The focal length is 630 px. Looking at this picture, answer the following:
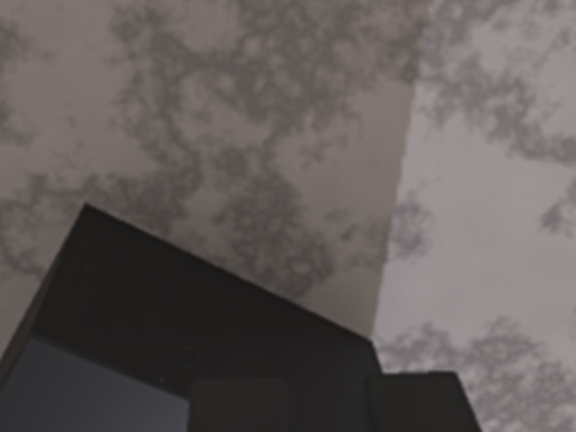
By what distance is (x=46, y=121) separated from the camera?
0.559 ft

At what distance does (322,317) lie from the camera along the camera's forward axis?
0.681 feet

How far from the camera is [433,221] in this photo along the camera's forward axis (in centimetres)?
19.7

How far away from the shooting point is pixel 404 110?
0.179 meters

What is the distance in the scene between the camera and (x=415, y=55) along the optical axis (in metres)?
0.172

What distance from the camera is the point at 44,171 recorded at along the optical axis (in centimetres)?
17.7

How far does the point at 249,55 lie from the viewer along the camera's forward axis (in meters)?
0.168
